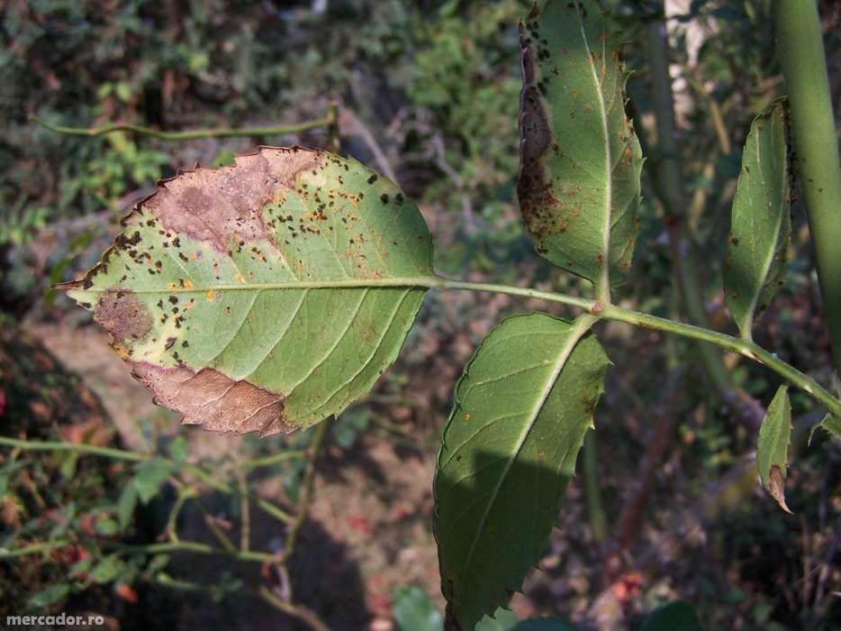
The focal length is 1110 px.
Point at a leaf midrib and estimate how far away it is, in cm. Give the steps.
Pixel: (271, 287)
Edges: (71, 289), (438, 281)
Size in pixels = sqrt((438 - 71)^2 + (289 - 281)^2) = 367 px
True size ≈ 5.3 cm
Depth = focal length * true size / size in pixels = 1110 * 5.3 / 367 = 16.0 cm
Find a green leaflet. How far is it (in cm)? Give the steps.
Pixel: (262, 288)
Edges: (105, 326), (429, 245)
Size in pixels = sqrt((429 - 105)^2 + (326 - 245)^2) = 334 px
True size ≈ 4.8 cm
Depth = focal length * true size / size in pixels = 1110 * 4.8 / 334 = 16.0 cm
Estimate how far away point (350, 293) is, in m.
0.159
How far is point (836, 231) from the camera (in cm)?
15.3
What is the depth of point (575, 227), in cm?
16.2
